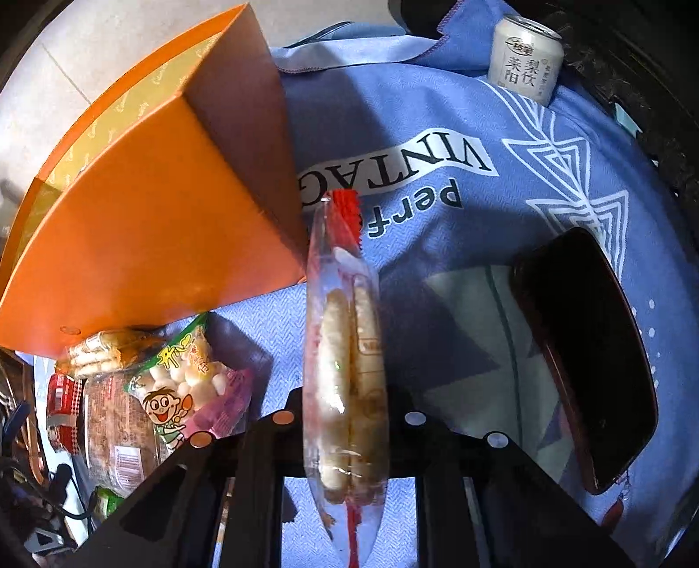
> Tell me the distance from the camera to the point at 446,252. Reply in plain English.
The camera is 5.2 in from the point at 446,252.
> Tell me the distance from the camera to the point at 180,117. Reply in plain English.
The camera is 1.7 in from the point at 180,117.
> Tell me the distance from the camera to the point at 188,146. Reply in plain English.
The camera is 2.0 in from the point at 188,146.
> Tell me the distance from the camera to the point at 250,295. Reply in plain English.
The camera is 5.8 in from the point at 250,295.
